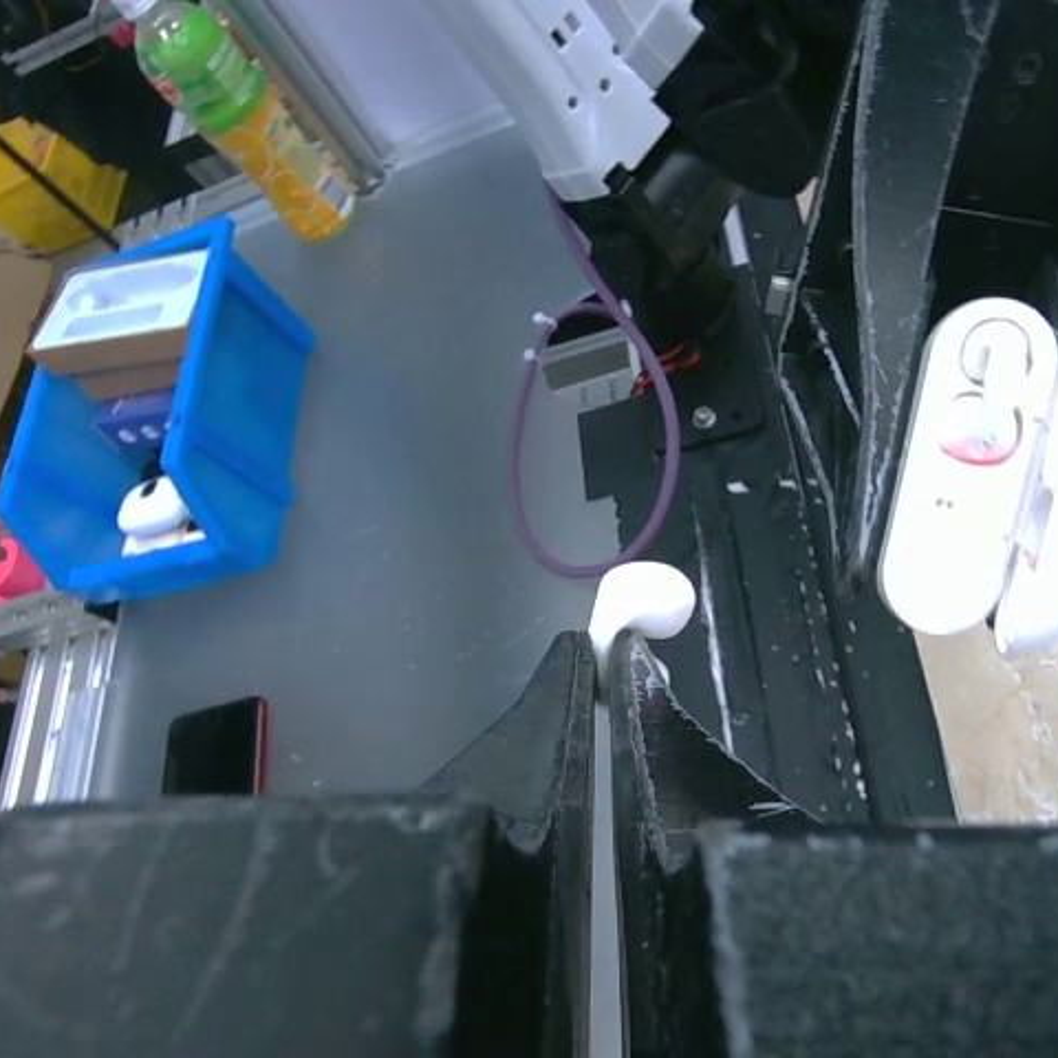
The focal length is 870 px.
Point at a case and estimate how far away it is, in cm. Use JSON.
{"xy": [975, 468], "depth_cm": 16.6}
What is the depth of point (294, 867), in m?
0.032
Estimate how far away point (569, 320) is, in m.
0.596
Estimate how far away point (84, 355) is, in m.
0.601
